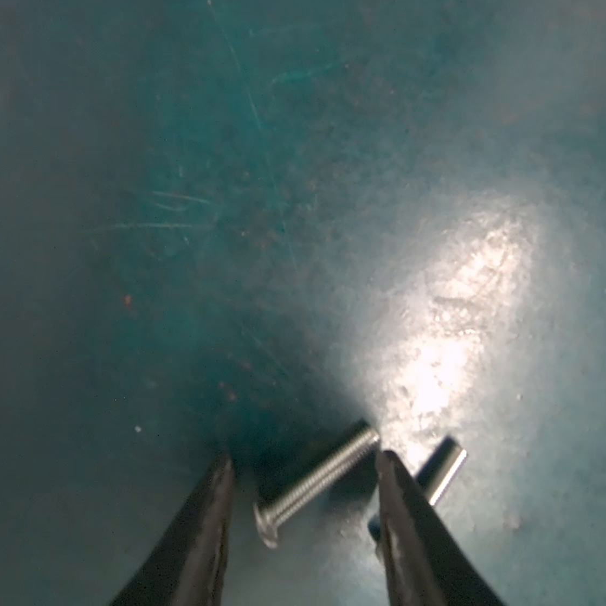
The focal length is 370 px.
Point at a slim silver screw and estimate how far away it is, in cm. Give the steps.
Pixel: (276, 512)
Edges: (258, 532), (367, 424)
Apparent size = √((367 − 258)² + (532 − 424)²) = 153 px
True size ≈ 4.0 cm
Distance from the camera = focal length × true size ÷ apparent size = 370 × 4.0 ÷ 153 = 9.7 cm
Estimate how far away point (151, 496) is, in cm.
9.7
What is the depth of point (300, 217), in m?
0.093
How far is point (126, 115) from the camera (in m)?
0.090
